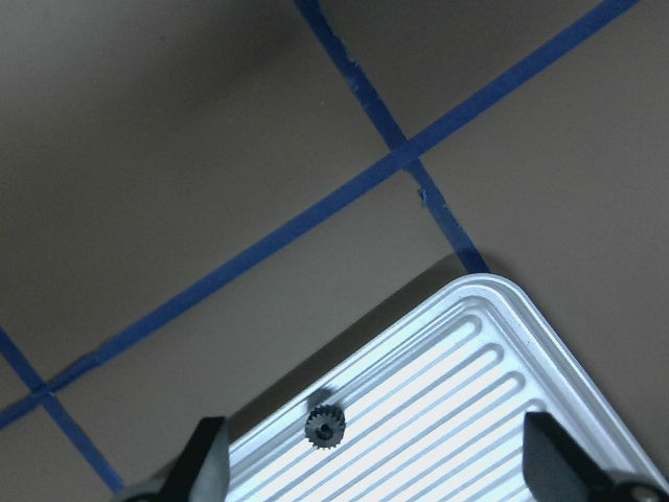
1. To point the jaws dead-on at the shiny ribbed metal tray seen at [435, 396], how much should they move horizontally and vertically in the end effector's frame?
right by 1.6 inches; down by 1.3 inches
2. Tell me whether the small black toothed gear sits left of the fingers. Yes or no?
yes
